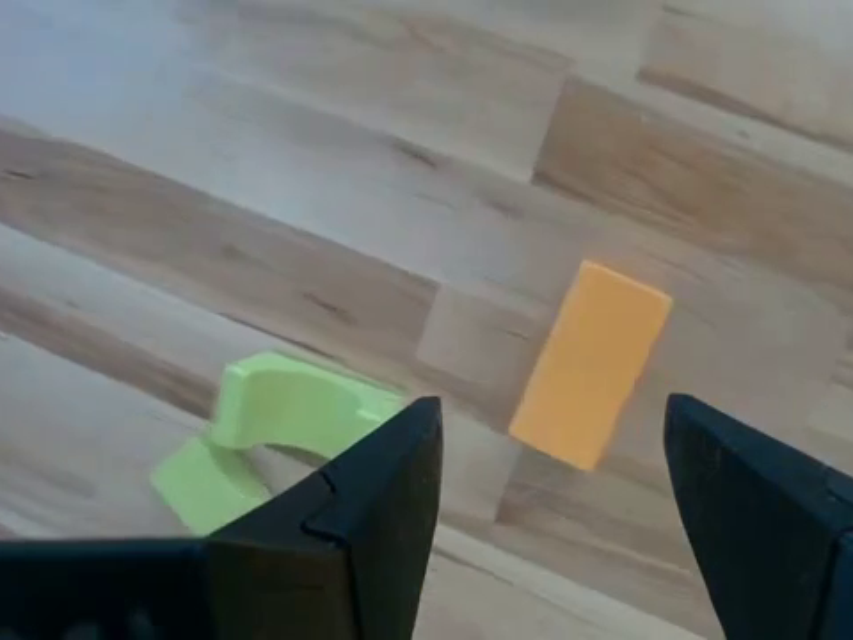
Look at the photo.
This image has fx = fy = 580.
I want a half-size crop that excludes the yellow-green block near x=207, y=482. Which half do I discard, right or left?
left
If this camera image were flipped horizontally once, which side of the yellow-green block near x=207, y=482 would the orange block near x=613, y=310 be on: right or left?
left
